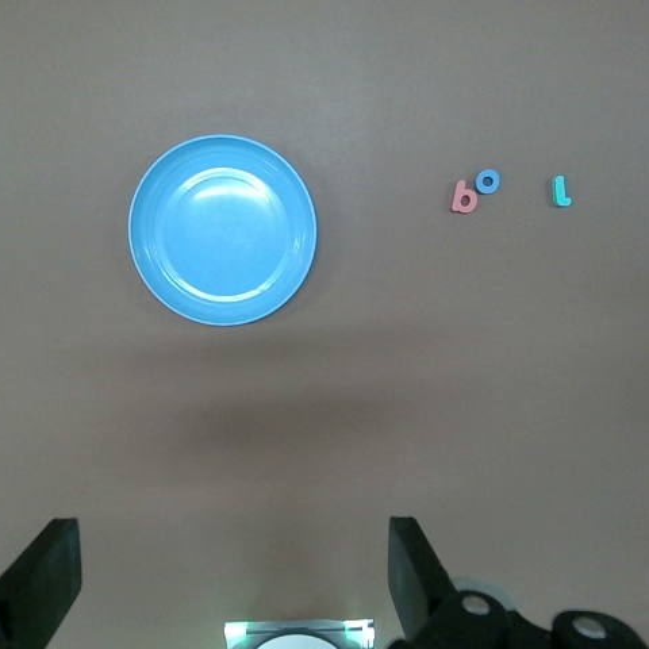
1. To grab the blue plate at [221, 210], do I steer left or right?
From what I can see, left.
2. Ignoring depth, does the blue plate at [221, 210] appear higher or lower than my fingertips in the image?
The blue plate at [221, 210] is higher in the image.
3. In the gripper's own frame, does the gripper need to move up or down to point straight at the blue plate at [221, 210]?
Shift up.
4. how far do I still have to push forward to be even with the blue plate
41.3 cm ahead.
